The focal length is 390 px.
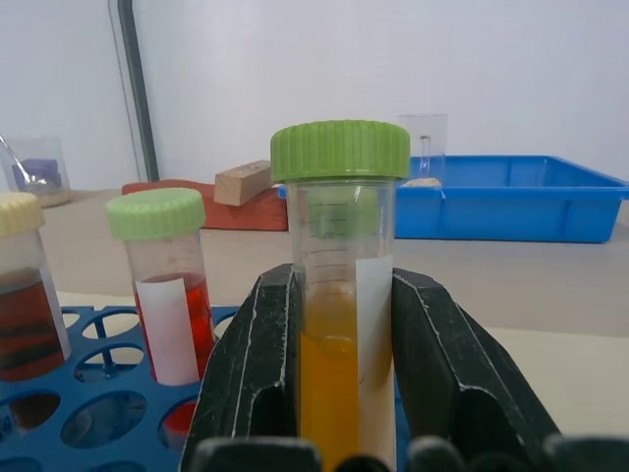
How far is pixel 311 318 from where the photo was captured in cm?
8.6

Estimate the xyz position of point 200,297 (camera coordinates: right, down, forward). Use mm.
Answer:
(-42, 24, 149)

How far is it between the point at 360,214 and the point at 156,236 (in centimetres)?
8.2

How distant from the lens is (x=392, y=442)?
95mm

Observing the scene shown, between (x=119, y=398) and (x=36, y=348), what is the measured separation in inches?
1.60

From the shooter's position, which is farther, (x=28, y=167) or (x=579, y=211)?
(x=28, y=167)

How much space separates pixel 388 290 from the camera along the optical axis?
0.09 meters

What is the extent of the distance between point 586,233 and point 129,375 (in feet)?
1.35

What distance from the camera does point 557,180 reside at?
515 mm

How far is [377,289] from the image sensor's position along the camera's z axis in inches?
3.30

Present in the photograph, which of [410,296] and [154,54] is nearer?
[410,296]

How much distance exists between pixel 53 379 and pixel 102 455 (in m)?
0.06

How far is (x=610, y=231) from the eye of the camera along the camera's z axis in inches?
14.73

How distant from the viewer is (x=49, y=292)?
0.521 ft

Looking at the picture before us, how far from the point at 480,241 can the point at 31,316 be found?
382 millimetres

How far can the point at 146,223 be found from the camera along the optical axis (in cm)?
13.2

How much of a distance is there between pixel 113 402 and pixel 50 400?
24mm

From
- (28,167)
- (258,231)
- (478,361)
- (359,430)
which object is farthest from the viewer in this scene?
(28,167)

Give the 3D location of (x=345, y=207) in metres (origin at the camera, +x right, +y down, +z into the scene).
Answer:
(0.007, -0.006, 0.081)

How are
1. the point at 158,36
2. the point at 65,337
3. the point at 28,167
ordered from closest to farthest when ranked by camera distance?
the point at 65,337 < the point at 28,167 < the point at 158,36

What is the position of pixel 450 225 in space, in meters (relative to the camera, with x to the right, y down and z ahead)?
(0.144, -0.010, 0.401)

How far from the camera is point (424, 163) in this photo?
0.51m

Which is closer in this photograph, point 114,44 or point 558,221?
point 558,221
